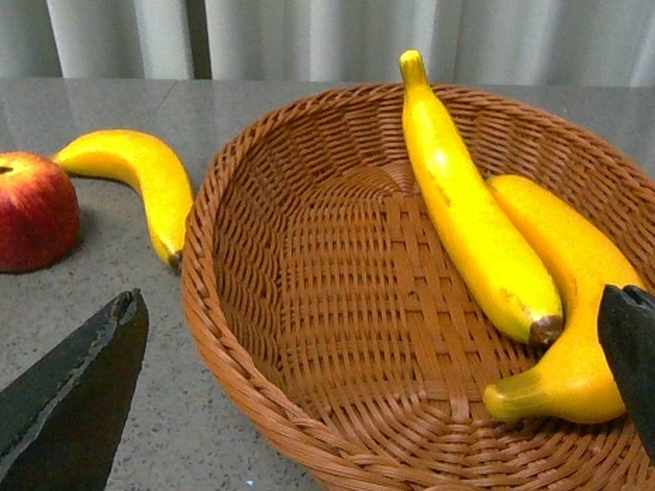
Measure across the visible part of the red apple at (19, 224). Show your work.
Physical span: about 7.4 cm
Endpoints: (2, 154), (31, 270)
Apparent span = sqrt((31 - 2)^2 + (270 - 154)^2) = 120 px
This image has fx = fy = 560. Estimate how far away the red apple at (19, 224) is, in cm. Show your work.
Distance from the camera = focal length * physical span / apparent span = 560 * 7.4 / 120 = 34.5 cm
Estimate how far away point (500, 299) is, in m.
0.278
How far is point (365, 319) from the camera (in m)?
0.301
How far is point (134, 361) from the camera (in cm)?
9.4
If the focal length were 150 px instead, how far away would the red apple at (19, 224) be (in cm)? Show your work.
Distance from the camera = focal length * physical span / apparent span = 150 * 7.4 / 120 = 9.2 cm
